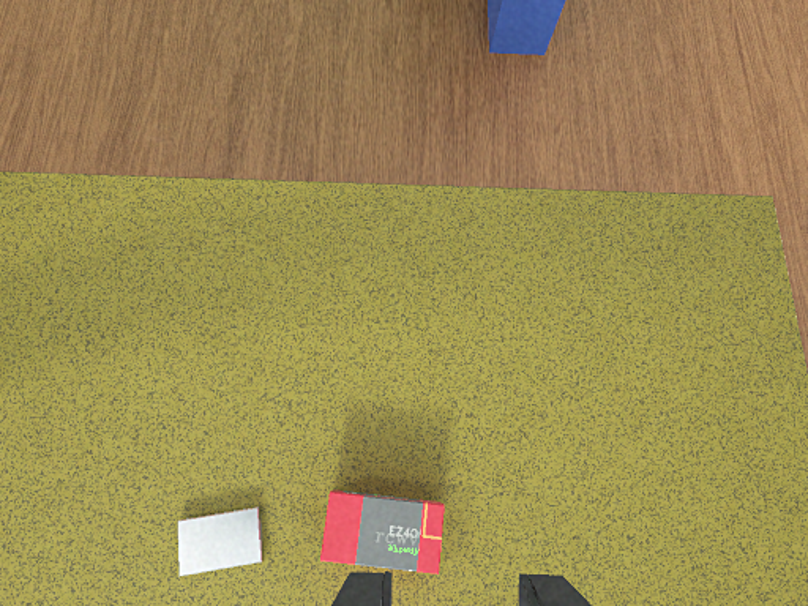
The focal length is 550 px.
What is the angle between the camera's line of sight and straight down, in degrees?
17

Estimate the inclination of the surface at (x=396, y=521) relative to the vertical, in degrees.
90

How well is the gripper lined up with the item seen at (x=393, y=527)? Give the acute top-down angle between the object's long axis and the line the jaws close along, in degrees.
6

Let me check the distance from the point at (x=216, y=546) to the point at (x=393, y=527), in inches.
4.8

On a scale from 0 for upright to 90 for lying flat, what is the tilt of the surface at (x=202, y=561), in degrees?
90

